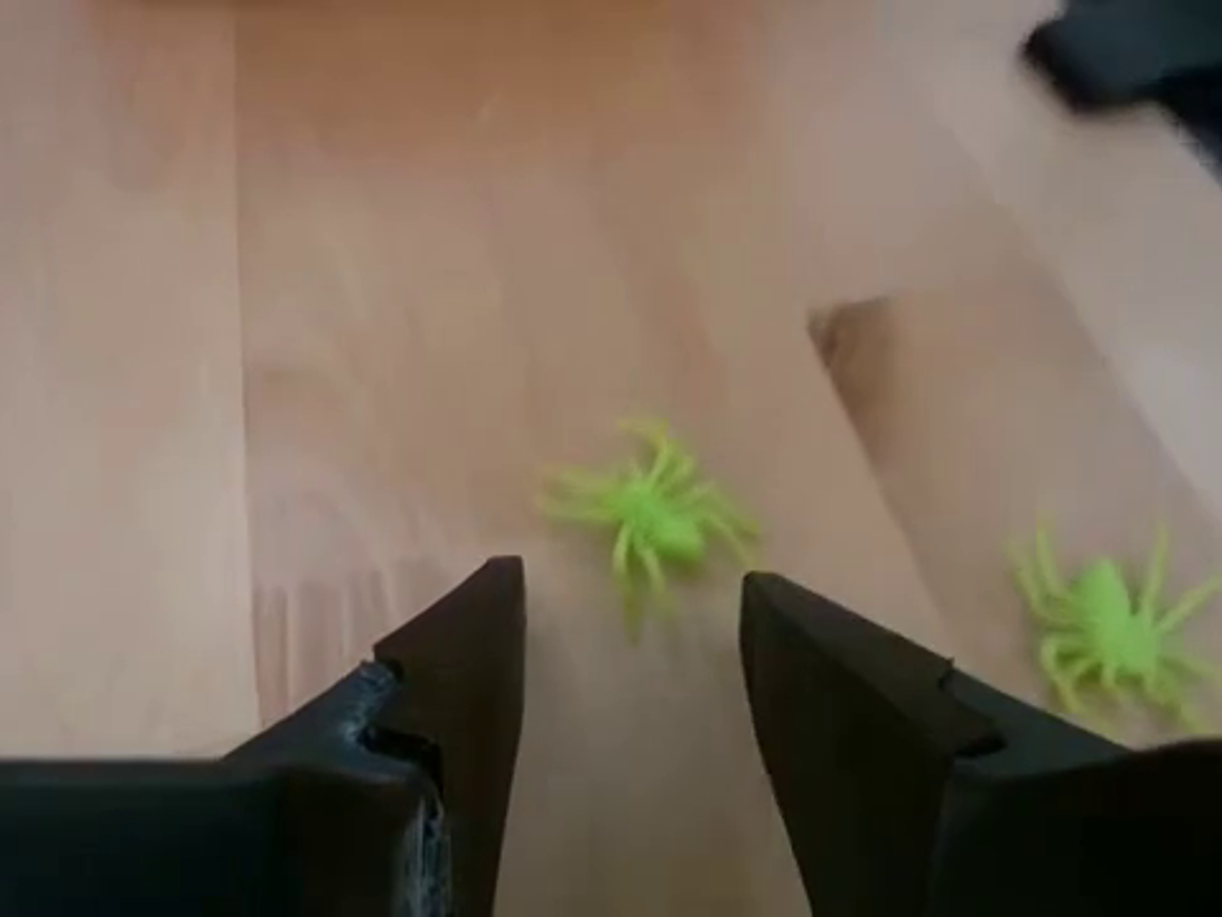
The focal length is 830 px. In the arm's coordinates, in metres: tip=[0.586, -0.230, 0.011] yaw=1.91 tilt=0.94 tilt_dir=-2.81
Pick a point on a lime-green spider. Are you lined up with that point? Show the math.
Lime-green spider: pixel (650, 518)
Spot straight below the gripper: (630, 611)
Gap right in the image ≈ 0.003 m
Gap up in the image ≈ 0.013 m
Image right, in the arm's axes = (cos(yaw), sin(yaw)) = (cos(1.91), sin(1.91)) = (-0.333, 0.943)
Image up, in the arm's axes = (-sin(yaw), cos(yaw)) = (-0.943, -0.333)
Move = gap right × image right + gap up × image up = 0.003 × (-0.333, 0.943) + 0.013 × (-0.943, -0.333) = (-0.013, -0.002) m
Goal = tip + move = (0.586, -0.230) + (-0.013, -0.002) = (0.573, -0.232) m
Length of the move = √((-0.013)² + (-0.002)²) = 0.013 m
Lined up (within 0.02 m)? 0.013 < 0.02, so yes
